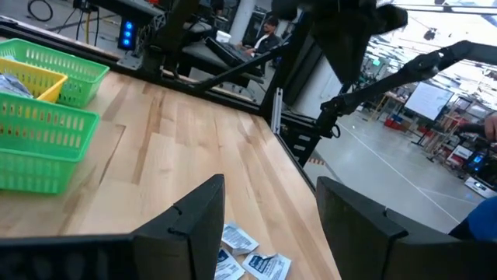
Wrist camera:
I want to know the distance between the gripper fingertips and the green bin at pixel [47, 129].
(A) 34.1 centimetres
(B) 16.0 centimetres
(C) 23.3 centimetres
A
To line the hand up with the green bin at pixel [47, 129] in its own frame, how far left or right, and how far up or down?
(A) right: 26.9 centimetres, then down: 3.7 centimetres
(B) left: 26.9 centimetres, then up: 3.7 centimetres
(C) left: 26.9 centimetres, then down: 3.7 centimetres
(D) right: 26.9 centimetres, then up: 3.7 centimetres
C
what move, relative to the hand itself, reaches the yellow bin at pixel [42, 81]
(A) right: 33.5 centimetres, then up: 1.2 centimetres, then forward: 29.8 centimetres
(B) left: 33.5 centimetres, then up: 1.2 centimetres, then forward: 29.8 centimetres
B
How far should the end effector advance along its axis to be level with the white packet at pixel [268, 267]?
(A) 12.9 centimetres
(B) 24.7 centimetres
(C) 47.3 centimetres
A
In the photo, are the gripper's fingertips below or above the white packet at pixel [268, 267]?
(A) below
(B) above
B
